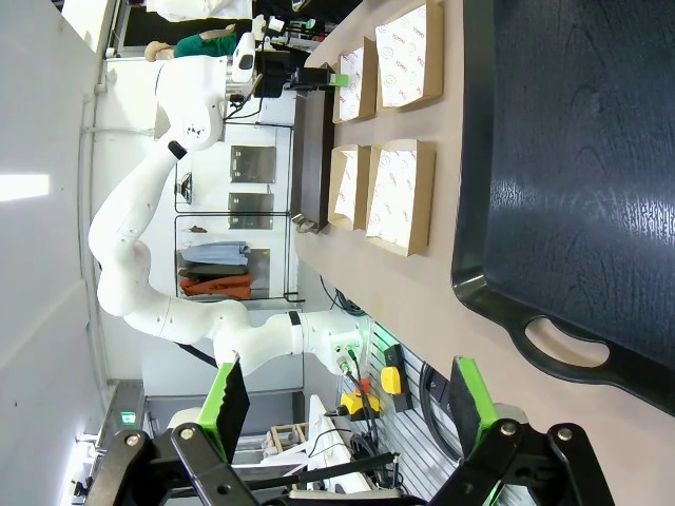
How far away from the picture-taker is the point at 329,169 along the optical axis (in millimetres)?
808

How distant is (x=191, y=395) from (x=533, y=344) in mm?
4381

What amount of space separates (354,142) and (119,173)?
150.66 inches

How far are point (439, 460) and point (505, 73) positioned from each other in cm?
66.9

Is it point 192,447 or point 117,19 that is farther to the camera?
point 117,19

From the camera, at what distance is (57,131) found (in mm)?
2491

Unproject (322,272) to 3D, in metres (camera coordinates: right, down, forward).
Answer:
(-0.047, 0.025, 0.884)

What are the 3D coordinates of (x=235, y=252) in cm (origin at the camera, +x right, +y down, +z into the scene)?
(-116.7, -10.1, 407.6)

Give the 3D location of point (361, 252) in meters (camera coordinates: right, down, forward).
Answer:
(0.033, -0.016, 0.664)

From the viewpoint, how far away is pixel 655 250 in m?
0.190

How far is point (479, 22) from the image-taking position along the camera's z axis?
0.320 metres

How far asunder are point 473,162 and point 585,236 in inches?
5.48

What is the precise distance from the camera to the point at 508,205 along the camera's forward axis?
0.327 metres

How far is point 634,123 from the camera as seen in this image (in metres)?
0.195

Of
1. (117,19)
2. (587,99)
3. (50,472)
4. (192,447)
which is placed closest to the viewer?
(192,447)

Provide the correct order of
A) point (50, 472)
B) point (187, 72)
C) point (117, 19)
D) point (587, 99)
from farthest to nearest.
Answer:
point (117, 19)
point (50, 472)
point (187, 72)
point (587, 99)

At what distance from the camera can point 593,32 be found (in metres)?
0.210

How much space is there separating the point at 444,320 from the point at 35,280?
10.015 ft

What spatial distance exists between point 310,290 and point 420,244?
3582mm

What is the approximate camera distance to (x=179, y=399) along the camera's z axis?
12.848 ft

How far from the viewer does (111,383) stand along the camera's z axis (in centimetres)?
376.0

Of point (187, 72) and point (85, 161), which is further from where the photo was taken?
point (85, 161)

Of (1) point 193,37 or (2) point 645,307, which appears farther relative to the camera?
(1) point 193,37
